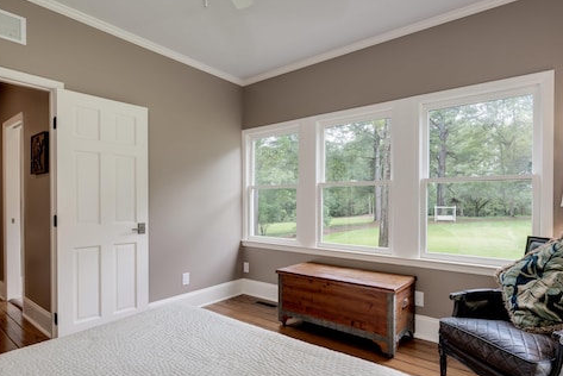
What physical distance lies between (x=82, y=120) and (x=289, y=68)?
7.40 ft

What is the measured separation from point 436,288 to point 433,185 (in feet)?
3.02

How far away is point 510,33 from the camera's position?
8.43 ft

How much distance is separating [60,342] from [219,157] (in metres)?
2.88

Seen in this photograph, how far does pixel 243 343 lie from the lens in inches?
50.1

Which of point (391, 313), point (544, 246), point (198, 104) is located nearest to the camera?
point (544, 246)

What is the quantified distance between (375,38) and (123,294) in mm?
3415

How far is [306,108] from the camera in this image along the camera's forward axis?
12.2ft

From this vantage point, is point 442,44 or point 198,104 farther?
point 198,104

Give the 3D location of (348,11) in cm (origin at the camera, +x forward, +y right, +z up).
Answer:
(276, 55, 147)

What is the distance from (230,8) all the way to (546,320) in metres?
3.08

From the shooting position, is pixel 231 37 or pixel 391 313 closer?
pixel 391 313

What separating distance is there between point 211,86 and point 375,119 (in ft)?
6.48

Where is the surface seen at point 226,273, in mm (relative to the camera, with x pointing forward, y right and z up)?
(4017, -703, -1093)

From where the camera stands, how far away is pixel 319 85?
3.62 meters

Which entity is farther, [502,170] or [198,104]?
[198,104]

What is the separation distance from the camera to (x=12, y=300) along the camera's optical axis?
3.74 m

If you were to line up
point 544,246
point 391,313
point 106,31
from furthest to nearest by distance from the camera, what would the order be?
point 106,31
point 391,313
point 544,246

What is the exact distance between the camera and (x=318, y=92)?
143 inches

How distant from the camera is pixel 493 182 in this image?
266 cm

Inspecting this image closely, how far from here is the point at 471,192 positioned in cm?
275

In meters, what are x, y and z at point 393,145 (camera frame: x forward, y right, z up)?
(3.10, 1.07, 0.40)

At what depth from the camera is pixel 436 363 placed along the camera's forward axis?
2.39m
